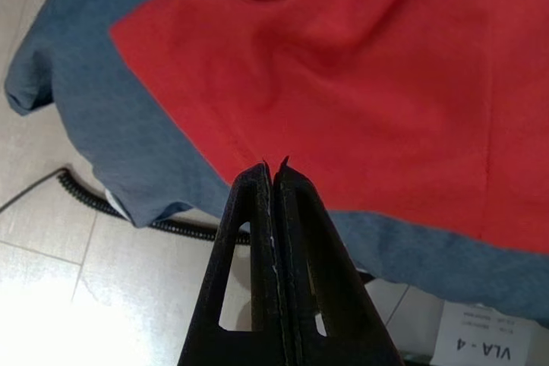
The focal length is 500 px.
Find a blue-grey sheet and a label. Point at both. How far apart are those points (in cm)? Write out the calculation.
Blue-grey sheet: pixel (56, 71), depth ≈ 24.9 cm
Label: pixel (485, 337), depth ≈ 54.3 cm
Difference across the image ≈ 42.9 cm
Depth difference = 54.3 − 24.9 = 29.4 cm
Distance = √(difference across the image² + depth difference²) = √(42.9² + 29.4²) = 52.0 cm
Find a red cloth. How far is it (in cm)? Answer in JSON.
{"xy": [465, 60], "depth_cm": 20.6}
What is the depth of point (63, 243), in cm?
79.3
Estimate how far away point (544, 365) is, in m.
0.557
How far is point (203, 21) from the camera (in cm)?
19.6
